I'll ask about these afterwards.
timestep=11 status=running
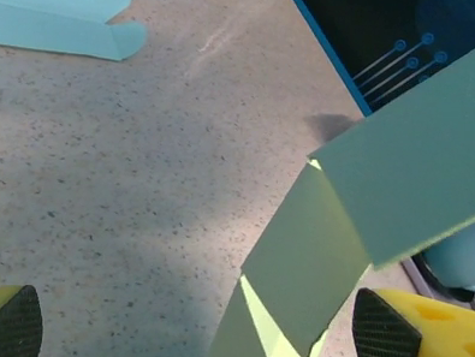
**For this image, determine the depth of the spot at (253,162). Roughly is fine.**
around 18 inches

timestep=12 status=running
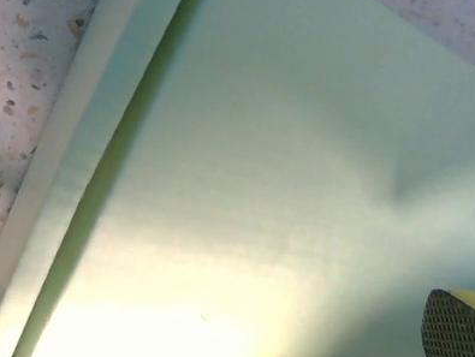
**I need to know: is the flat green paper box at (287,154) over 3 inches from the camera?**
yes

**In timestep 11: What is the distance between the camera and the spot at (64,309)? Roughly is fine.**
around 10 inches

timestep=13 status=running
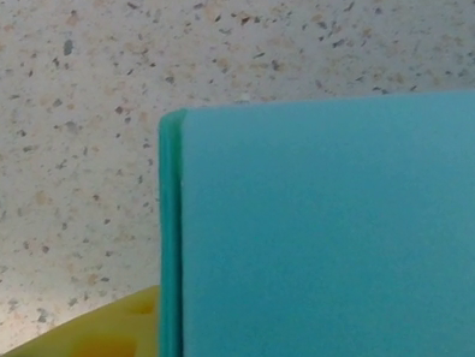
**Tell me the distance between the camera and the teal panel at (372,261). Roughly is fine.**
around 2 inches

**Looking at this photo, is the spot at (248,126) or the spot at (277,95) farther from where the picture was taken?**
the spot at (277,95)

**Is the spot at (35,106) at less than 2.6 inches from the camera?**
no

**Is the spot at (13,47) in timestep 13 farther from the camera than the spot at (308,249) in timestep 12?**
yes

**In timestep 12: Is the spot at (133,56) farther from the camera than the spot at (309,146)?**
no

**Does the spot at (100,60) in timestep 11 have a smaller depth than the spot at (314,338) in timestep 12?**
no

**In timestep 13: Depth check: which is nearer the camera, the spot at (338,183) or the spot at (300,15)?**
the spot at (338,183)

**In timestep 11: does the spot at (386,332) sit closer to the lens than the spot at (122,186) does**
yes

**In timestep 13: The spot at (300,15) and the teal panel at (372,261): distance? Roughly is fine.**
around 5 inches

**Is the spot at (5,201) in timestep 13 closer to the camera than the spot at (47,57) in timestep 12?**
no

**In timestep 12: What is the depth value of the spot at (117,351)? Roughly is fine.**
around 4 inches

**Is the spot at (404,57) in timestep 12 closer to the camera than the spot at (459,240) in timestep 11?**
yes

